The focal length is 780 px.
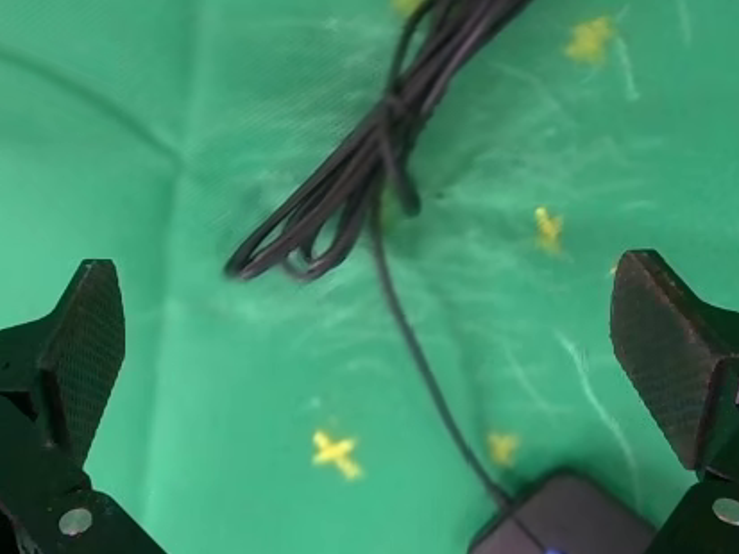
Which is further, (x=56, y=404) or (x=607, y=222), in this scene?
(x=607, y=222)

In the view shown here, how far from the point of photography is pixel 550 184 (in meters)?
0.237

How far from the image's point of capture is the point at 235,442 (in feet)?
0.814

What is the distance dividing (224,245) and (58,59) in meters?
0.069

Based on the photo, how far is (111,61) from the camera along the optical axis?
8.02 inches

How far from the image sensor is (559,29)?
0.223 metres

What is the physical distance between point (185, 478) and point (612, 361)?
0.144 m

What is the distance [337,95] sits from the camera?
0.218m

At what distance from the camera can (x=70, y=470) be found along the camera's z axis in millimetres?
88

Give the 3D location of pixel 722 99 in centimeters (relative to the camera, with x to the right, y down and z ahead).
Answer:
(10.6, -5.4, 24.0)

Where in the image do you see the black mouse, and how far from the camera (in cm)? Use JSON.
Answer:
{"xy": [564, 549], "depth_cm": 27.2}

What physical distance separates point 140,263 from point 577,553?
0.174m

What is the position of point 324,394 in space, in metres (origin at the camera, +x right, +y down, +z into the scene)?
(-0.015, 0.037, 0.248)

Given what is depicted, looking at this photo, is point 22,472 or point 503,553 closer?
point 22,472

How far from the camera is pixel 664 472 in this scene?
0.925 feet

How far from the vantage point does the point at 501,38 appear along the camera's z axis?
22.1 cm

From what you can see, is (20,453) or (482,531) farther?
(482,531)

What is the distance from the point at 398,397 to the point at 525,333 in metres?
0.045
